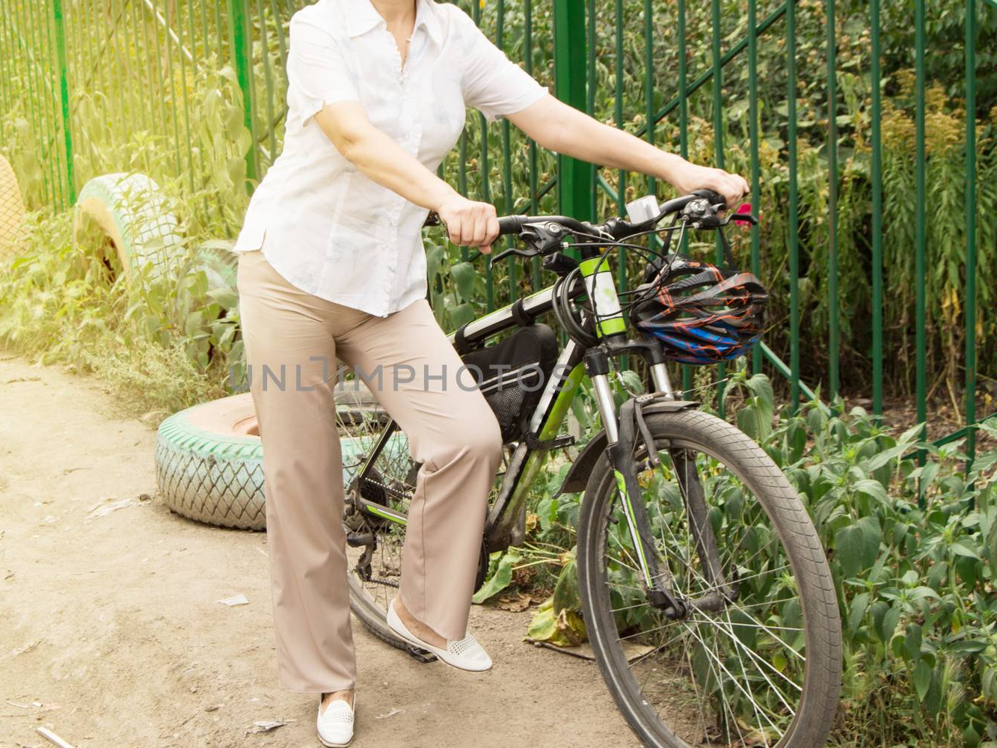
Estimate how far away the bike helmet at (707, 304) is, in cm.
250.4
